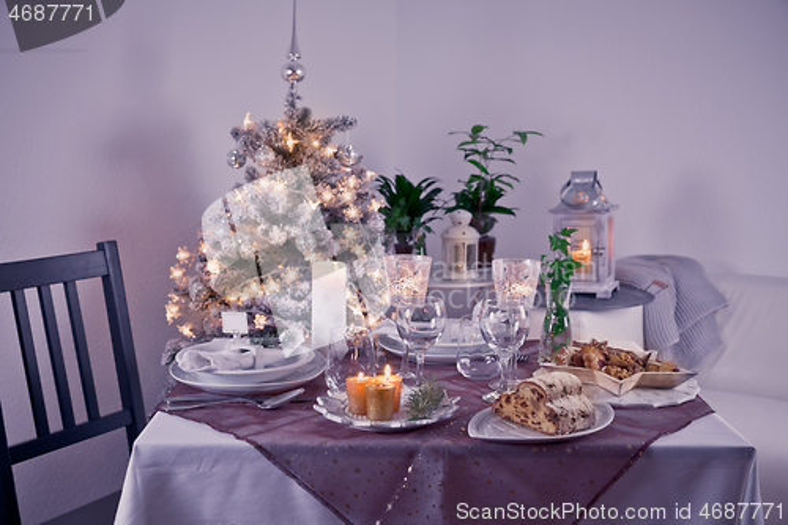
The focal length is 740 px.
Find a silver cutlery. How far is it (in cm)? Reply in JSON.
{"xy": [246, 401], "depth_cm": 118.9}
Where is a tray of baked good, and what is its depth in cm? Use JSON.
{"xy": [618, 366], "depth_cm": 124.6}
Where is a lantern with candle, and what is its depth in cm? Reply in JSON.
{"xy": [588, 234], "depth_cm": 194.7}
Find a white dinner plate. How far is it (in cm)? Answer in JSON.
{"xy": [252, 387], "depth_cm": 119.3}
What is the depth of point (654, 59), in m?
2.32
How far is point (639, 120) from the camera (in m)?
2.36
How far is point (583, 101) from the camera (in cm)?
242.8
